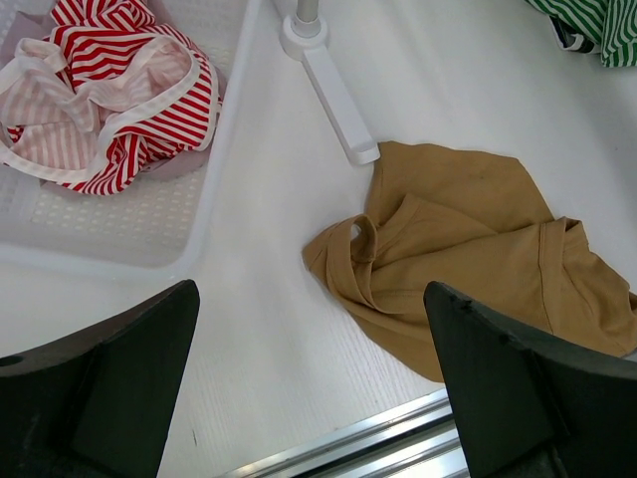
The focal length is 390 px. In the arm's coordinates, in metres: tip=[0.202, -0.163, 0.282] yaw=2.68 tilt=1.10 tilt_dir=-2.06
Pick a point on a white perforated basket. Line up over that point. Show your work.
White perforated basket: pixel (144, 231)
Going straight down, the gripper lands at: (301, 320)
Gap right in the picture ≈ -0.174 m
Gap up in the picture ≈ 0.092 m
Picture right, in the arm's axes = (cos(yaw), sin(yaw)) = (cos(2.68), sin(2.68)) = (-0.895, 0.445)
Picture up, in the arm's axes = (-sin(yaw), cos(yaw)) = (-0.445, -0.895)
Move = gap right · picture right + gap up · picture up = -0.174 · (-0.895, 0.445) + 0.092 · (-0.445, -0.895) = (0.115, -0.160) m
New position = tip + move = (0.202, -0.163) + (0.115, -0.160) = (0.317, -0.323) m
Length of the move = √(0.115² + (-0.160)²) = 0.197 m
Lined up before moving (within 0.02 m)? 0.197 ≥ 0.02, so no
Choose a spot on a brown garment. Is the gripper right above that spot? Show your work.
Brown garment: pixel (461, 219)
Going straight down, the gripper lands at: (301, 320)
Gap right in the picture ≈ 0.171 m
Gap up in the picture ≈ 0.111 m
Picture right, in the arm's axes = (cos(yaw), sin(yaw)) = (cos(2.68), sin(2.68)) = (-0.895, 0.445)
Picture up, in the arm's axes = (-sin(yaw), cos(yaw)) = (-0.445, -0.895)
Move = gap right · picture right + gap up · picture up = 0.171 · (-0.895, 0.445) + 0.111 · (-0.445, -0.895) = (-0.202, -0.023) m
New position = tip + move = (0.202, -0.163) + (-0.202, -0.023) = (0.000, -0.186) m
Length of the move = √((-0.202)² + (-0.023)²) = 0.203 m
Lined up (within 0.02 m)? 0.203 ≥ 0.02, so no
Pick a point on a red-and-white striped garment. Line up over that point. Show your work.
Red-and-white striped garment: pixel (105, 99)
Going straight down, the gripper lands at: (301, 320)
Gap right in the picture ≈ -0.177 m
Gap up in the picture ≈ 0.179 m
Picture right, in the arm's axes = (cos(yaw), sin(yaw)) = (cos(2.68), sin(2.68)) = (-0.895, 0.445)
Picture up, in the arm's axes = (-sin(yaw), cos(yaw)) = (-0.445, -0.895)
Move = gap right · picture right + gap up · picture up = -0.177 · (-0.895, 0.445) + 0.179 · (-0.445, -0.895) = (0.079, -0.239) m
New position = tip + move = (0.202, -0.163) + (0.079, -0.239) = (0.281, -0.402) m
Length of the move = √(0.079² + (-0.239)²) = 0.252 m
Lined up before moving (within 0.02 m)? 0.252 ≥ 0.02, so no
